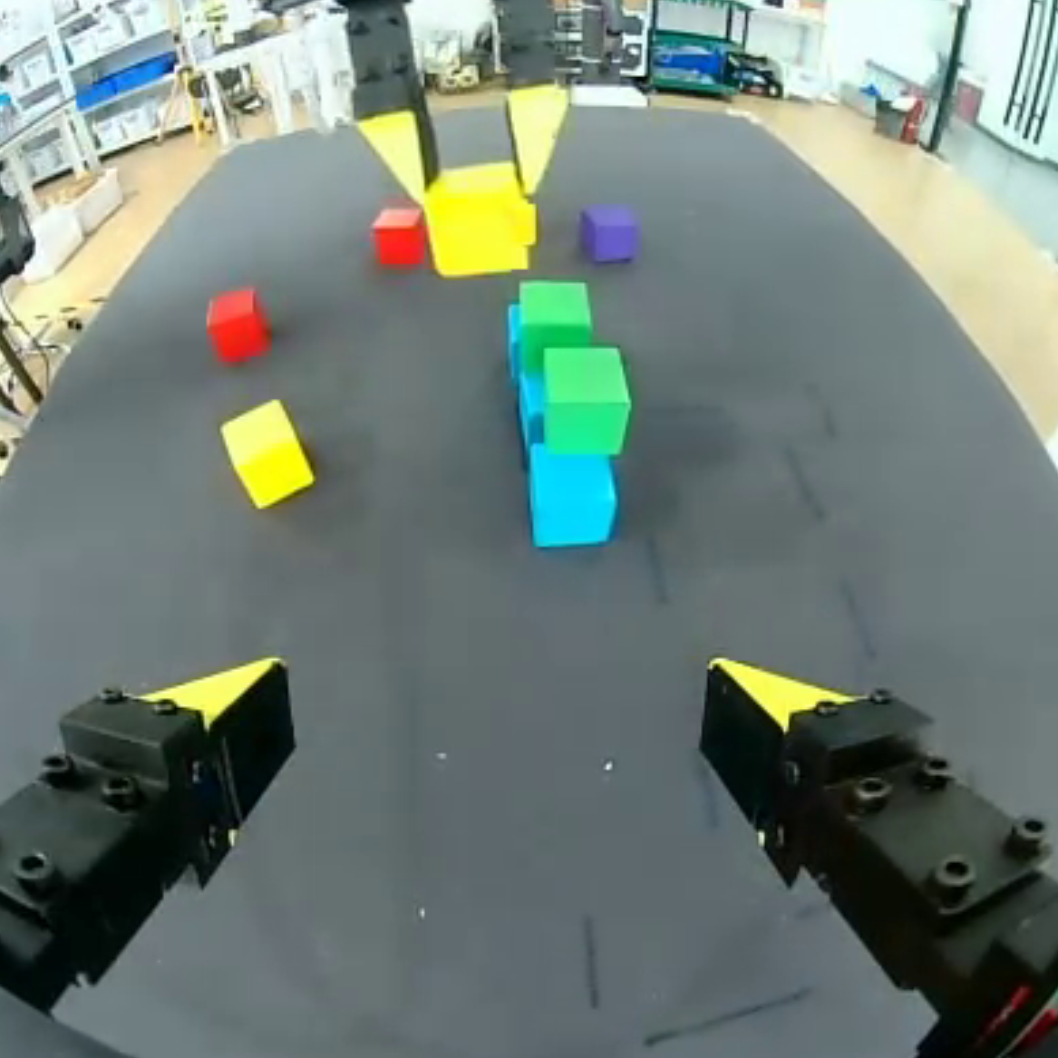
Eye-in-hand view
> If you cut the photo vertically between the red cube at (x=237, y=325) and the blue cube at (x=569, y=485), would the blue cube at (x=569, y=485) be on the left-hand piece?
no
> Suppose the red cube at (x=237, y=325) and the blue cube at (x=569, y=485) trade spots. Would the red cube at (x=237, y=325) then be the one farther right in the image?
yes
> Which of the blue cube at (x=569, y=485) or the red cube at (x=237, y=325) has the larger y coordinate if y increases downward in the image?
the blue cube
